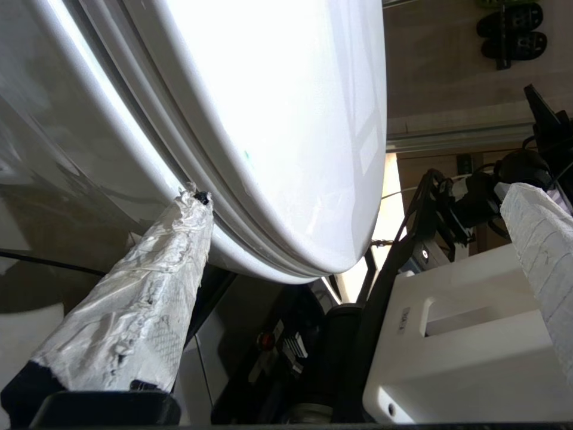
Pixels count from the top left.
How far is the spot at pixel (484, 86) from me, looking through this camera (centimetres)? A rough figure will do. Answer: Approx. 136 centimeters.
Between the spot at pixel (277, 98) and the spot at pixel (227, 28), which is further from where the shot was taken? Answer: The spot at pixel (277, 98).
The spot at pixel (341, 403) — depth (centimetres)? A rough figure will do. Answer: Approx. 40 centimeters.
